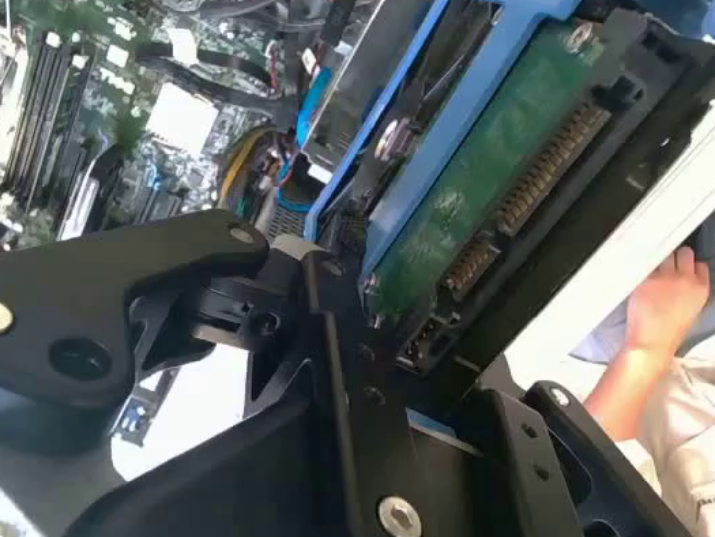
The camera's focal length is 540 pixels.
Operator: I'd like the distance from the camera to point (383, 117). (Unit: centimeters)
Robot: 16.2
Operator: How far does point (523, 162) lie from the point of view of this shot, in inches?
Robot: 3.6
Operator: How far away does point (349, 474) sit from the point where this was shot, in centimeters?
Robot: 6.6
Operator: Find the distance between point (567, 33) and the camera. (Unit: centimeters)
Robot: 9.3
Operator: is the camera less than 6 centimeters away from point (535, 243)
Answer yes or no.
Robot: No
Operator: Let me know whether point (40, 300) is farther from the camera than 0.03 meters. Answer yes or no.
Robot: Yes
